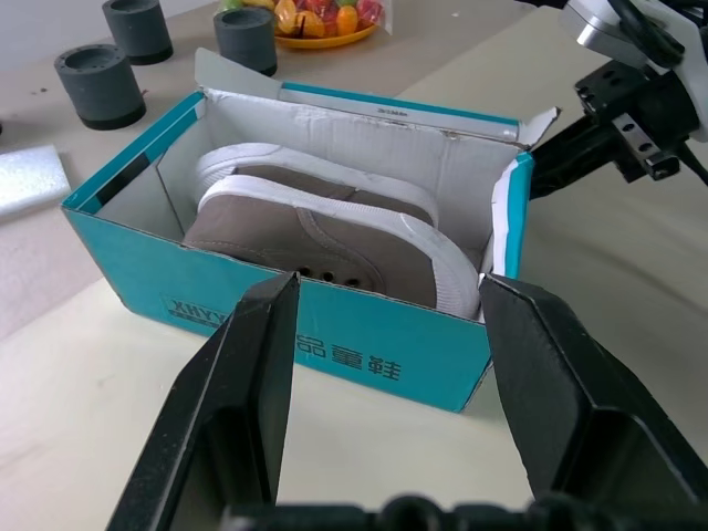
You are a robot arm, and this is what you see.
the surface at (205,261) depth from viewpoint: 18.1 centimeters
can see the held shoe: 0
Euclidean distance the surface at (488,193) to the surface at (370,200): 7.3 centimeters
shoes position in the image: (331,227)
